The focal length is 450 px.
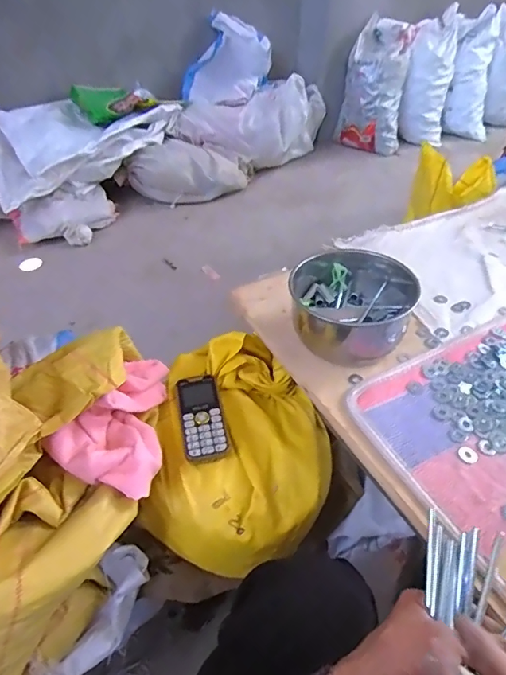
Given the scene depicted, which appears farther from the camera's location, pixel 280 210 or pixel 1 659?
pixel 280 210

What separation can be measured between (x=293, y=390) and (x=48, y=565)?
369 millimetres

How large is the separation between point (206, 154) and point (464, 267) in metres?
1.54

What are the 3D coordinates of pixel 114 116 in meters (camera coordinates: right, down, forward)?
(-0.591, -0.939, 1.914)

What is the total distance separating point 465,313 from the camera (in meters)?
0.67

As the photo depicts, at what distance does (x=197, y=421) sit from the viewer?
583 millimetres

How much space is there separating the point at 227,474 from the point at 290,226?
1488mm

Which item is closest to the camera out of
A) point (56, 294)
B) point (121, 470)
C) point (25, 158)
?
point (121, 470)

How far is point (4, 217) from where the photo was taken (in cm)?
174.9

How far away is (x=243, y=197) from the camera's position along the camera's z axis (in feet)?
6.79

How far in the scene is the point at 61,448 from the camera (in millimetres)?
514

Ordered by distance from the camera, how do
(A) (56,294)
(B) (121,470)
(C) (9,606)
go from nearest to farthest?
(C) (9,606)
(B) (121,470)
(A) (56,294)

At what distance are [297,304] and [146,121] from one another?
1.67 meters

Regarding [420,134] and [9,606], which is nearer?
[9,606]

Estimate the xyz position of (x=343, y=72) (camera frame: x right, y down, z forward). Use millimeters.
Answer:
(492, -1442, 2452)

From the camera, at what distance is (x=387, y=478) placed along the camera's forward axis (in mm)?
471

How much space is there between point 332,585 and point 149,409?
0.31 metres

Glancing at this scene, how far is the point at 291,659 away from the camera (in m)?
0.38

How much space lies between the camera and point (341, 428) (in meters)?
0.53

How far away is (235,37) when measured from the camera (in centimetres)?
208.5

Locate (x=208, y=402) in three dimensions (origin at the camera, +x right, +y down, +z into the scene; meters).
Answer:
(-0.060, 0.087, 0.601)

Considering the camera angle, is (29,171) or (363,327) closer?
(363,327)

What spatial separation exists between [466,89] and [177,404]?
2.62 m
